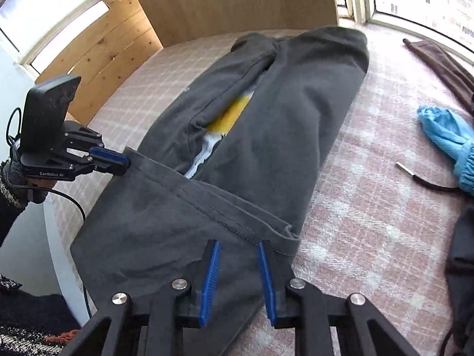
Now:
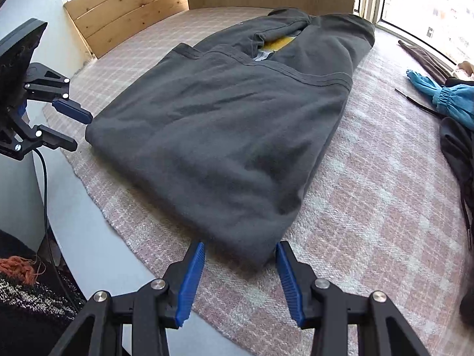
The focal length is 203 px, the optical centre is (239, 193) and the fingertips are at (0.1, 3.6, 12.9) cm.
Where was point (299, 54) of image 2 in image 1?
[241, 153]
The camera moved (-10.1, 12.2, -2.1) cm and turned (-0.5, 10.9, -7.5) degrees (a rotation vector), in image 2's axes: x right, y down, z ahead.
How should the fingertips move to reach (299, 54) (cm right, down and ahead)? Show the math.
In image 1: (241, 153)
Lens distortion: too large to triangulate
Depth by eye ~ 20.1 cm
Right of the camera ~ 7.5 cm
Down from the camera ~ -17.4 cm
Offset = (right, down, depth) - fingertips = (7.5, -17.4, 20.1) - (0.1, 3.6, 12.9) = (7.4, -21.0, 7.2) cm
Would the fingertips close on that exact spot? no
